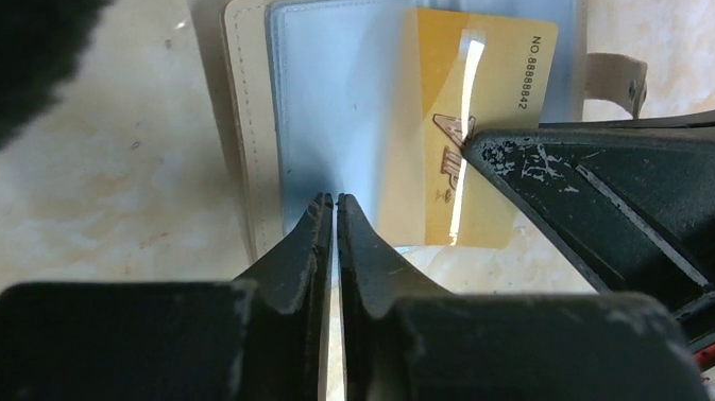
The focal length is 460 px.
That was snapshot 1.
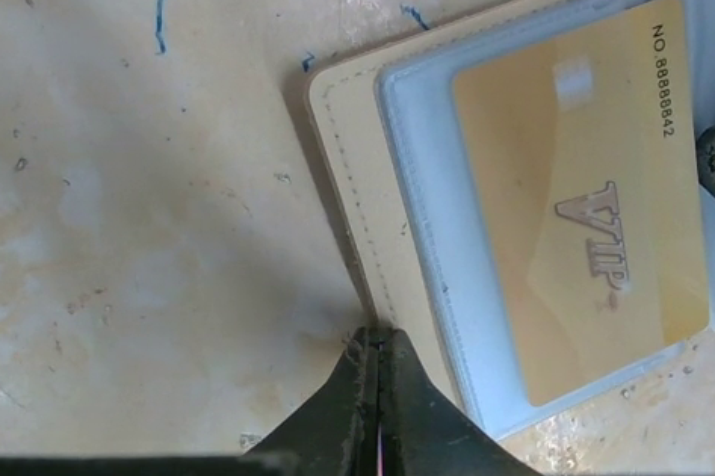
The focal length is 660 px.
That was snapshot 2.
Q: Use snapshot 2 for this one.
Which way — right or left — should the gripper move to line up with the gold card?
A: Right.
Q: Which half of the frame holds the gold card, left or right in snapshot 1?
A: Right.
